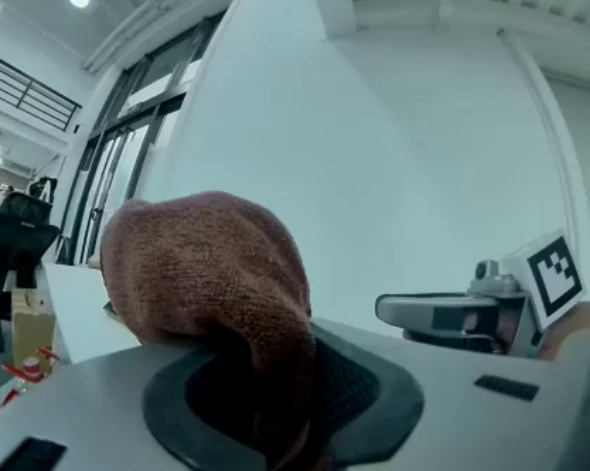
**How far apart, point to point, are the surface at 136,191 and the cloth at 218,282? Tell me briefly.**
My estimate is 2.28 metres.

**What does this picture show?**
It shows a brown textured cloth at a dark gripper in a bright, white-walled room with tall windows.

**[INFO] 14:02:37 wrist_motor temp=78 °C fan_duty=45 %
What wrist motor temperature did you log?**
The wrist motor temperature was logged as 78 °C.

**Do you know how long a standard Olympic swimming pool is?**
50 metres.

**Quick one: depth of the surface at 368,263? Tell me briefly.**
Around 0.77 metres.

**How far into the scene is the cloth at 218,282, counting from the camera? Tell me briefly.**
Maybe 0.08 metres.

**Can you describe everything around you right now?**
A reddish-brown, towel-like cloth is bunched up right in front of me, between the dark parts of my gripper, above a pale grey surface. To the right there is a grey and black device next to a white panel with a black-and-white square marker. Behind them are a plain pale wall and, on the left, tall dark-framed windows, with a railing higher up.

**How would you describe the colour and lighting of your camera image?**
The scene is brightly lit, with a cool, bluish-green tint over the image.

